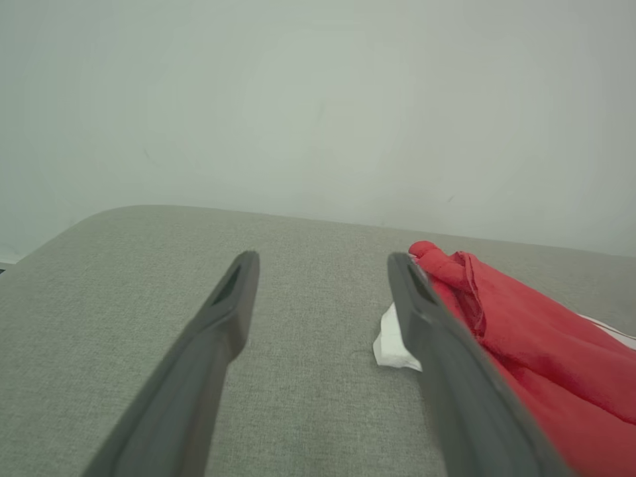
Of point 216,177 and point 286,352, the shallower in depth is point 286,352.
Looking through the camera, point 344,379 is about 21.8 centimeters away.
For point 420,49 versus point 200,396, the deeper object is point 420,49.
